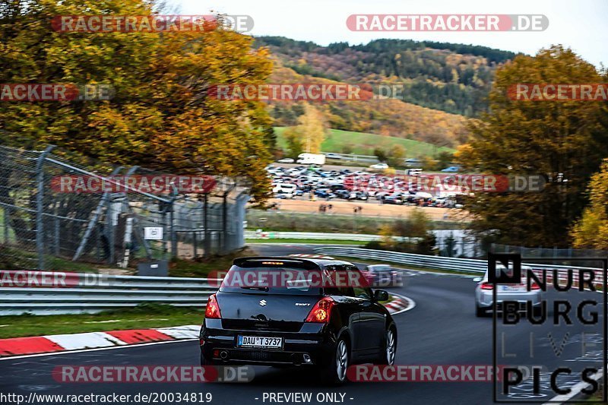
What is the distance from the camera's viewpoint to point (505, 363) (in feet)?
44.7

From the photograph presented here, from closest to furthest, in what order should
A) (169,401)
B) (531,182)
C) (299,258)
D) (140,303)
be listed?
(169,401) < (299,258) < (140,303) < (531,182)

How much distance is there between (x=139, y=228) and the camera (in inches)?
850

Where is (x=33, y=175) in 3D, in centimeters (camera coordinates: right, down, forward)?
(-549, -56, 1819)

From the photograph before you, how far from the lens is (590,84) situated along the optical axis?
2218 inches

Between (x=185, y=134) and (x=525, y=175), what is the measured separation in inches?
1363

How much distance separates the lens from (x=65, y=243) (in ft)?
61.8

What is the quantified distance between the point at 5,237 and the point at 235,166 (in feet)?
37.8

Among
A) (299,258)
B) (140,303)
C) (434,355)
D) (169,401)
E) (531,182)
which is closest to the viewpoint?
(169,401)

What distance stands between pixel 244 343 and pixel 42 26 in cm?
1776

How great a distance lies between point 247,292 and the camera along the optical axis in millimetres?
10250

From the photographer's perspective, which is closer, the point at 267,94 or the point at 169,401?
the point at 169,401

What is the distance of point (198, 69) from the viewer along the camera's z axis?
93.6 feet

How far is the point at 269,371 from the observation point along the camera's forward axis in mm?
11445

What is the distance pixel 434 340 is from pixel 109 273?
7.87 m

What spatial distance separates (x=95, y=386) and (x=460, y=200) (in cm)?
5002

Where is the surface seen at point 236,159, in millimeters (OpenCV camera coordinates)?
(-2121, -1342, 28234)

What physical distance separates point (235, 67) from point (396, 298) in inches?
409

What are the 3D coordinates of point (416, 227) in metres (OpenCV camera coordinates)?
(8.96, 2.00, 71.56)

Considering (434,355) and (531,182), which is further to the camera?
(531,182)

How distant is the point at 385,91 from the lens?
39.4 metres

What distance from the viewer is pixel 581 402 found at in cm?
930

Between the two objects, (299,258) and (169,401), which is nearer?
(169,401)
